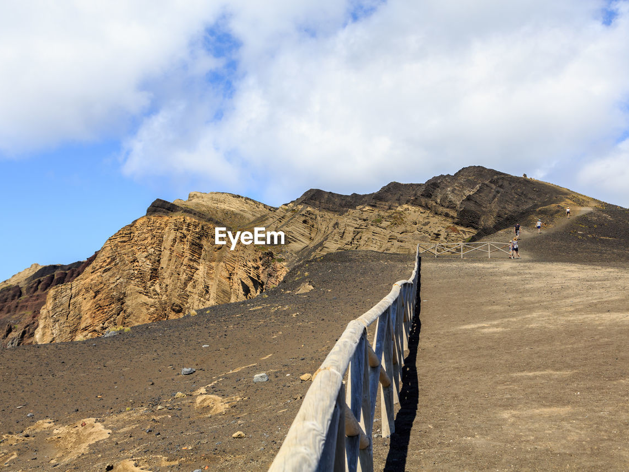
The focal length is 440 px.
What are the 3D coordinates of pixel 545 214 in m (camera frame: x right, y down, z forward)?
(22.30, -2.07, 42.76)

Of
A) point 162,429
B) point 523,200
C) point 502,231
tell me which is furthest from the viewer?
point 523,200

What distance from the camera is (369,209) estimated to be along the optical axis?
53079 millimetres

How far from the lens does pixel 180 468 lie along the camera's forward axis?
16.8ft

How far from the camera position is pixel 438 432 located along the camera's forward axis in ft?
15.5

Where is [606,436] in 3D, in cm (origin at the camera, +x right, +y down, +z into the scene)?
(271, 187, 413)

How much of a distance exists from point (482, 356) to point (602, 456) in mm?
3856

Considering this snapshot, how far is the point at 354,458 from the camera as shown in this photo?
2.79m

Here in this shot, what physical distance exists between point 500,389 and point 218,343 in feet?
32.3

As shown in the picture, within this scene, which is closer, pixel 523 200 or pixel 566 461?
pixel 566 461

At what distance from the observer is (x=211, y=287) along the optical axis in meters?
40.2

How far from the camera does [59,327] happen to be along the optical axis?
37.5 metres

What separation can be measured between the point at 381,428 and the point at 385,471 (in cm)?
77

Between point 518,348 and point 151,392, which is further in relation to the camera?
point 151,392

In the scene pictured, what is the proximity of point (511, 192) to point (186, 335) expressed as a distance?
154ft

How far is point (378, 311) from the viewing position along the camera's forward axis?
4.83 m

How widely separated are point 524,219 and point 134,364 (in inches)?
1539

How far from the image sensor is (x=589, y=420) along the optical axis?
178 inches

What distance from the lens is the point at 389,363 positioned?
5.17 meters

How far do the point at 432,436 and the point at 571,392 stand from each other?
6.56ft

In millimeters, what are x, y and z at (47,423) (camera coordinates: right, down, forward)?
(-6040, 4237, 9765)

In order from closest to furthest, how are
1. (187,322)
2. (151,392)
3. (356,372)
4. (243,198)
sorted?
(356,372)
(151,392)
(187,322)
(243,198)

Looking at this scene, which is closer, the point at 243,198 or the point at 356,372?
the point at 356,372
